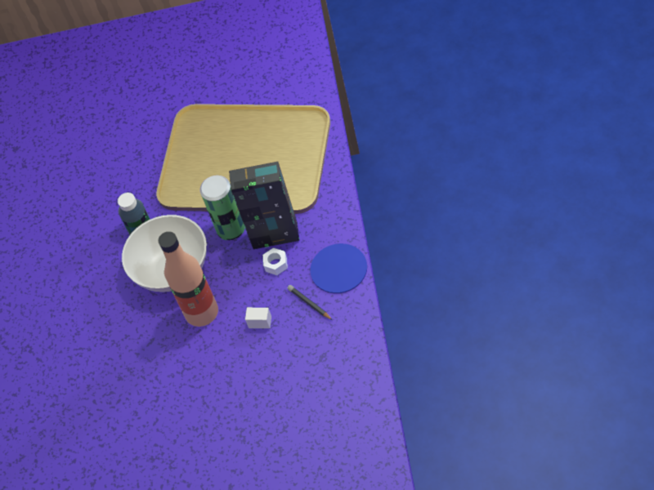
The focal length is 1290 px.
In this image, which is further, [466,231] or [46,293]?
[466,231]

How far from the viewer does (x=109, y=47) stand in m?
2.603

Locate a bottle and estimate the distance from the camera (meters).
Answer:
(132, 211), 2.272 meters

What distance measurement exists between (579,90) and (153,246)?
1.300 meters

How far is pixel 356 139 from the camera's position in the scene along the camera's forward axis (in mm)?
3155

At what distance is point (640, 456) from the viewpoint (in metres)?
2.605

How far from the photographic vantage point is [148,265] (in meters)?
2.289

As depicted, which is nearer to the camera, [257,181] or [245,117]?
[257,181]

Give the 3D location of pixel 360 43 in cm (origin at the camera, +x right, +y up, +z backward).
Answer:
(8.5, 52.0, -332.1)

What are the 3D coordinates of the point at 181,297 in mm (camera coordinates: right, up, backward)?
(-242, -87, -2134)

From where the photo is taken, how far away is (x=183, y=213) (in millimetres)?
2349

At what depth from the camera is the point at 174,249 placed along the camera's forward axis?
204.0 centimetres

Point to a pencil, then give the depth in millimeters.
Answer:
(308, 301), 2195 millimeters

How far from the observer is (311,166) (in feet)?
7.738

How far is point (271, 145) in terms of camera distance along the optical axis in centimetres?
239.8

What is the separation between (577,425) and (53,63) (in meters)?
1.304

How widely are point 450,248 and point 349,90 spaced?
547 mm

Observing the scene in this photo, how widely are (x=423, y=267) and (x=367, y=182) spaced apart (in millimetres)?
281

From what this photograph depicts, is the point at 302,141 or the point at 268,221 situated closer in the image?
the point at 268,221
